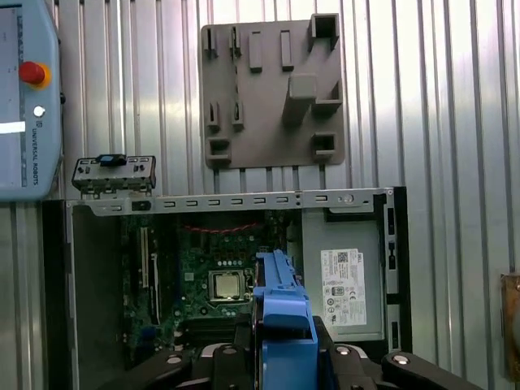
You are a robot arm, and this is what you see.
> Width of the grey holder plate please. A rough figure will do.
8 inches.
